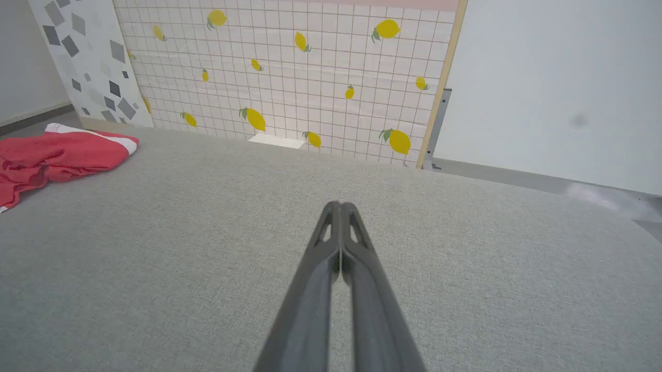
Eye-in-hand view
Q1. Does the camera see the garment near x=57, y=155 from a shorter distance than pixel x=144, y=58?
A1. yes

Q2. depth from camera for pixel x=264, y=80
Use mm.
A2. 952 millimetres

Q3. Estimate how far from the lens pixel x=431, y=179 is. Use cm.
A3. 43.1 centimetres

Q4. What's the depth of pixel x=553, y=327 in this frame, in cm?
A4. 22.5 centimetres

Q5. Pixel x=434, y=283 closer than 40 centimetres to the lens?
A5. yes

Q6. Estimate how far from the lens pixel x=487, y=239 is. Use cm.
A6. 31.2 centimetres

